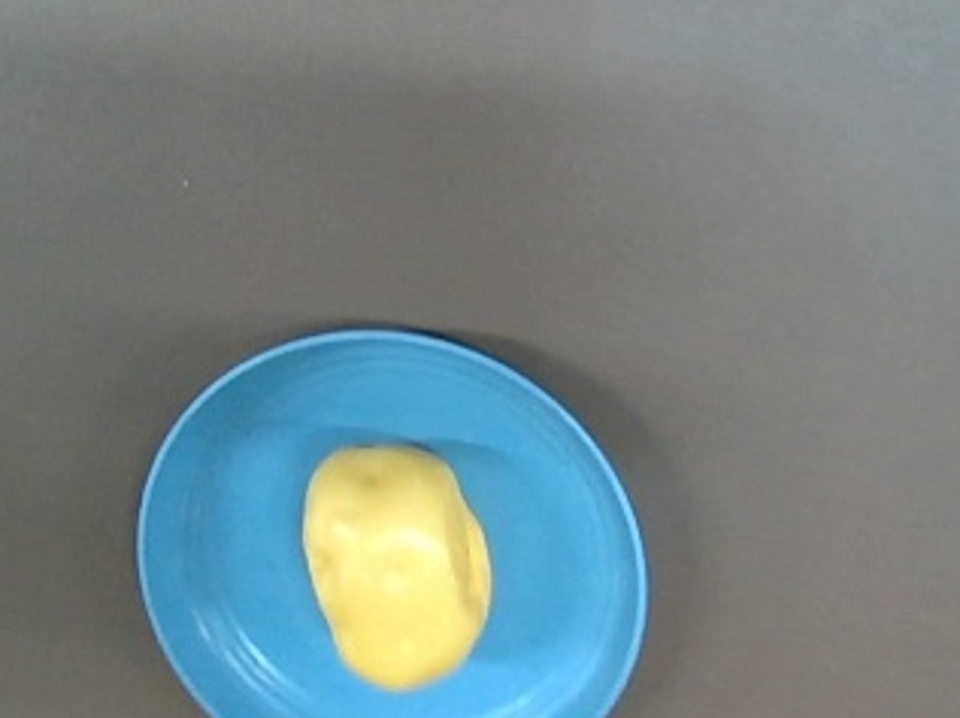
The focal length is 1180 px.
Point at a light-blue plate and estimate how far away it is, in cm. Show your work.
Position in the image: (222, 552)
Edges: (140, 566), (643, 566)
Apparent size = 643 − 140 = 503 px
Real size ≈ 19.7 cm
Distance = focal length × real size ÷ apparent size = 1180 × 19.7 ÷ 503 = 46.2 cm
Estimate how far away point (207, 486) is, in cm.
45.4
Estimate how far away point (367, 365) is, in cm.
43.4
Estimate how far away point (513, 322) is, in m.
0.432
